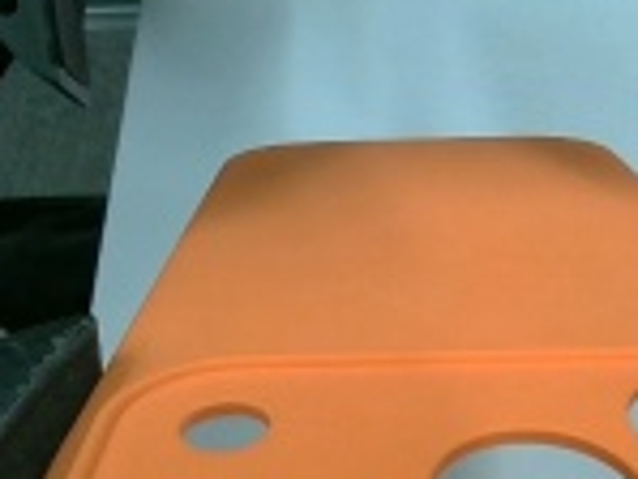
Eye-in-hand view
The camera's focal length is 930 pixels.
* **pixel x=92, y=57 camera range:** 138.6 cm
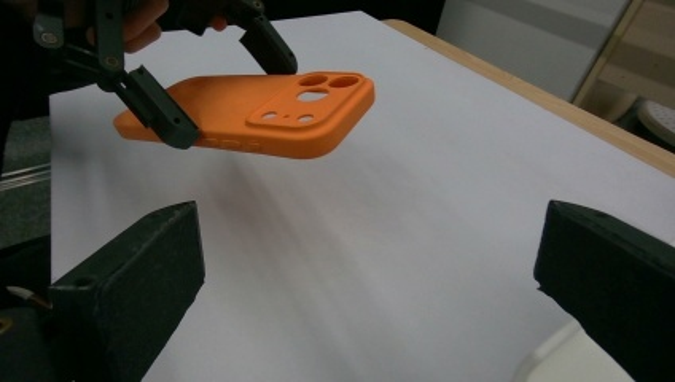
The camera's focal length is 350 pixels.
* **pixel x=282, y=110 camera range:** 16.9 cm
